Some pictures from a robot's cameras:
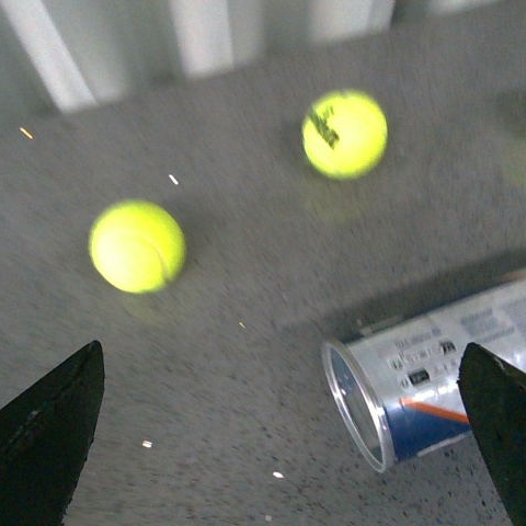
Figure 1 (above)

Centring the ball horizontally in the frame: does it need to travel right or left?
right
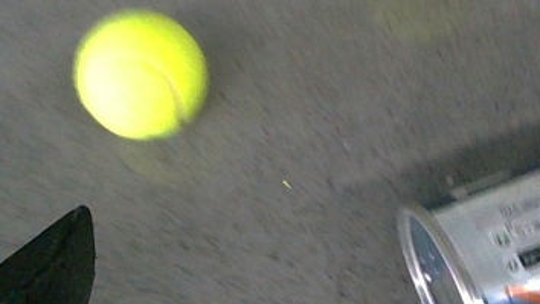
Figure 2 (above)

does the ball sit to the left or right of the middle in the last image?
left
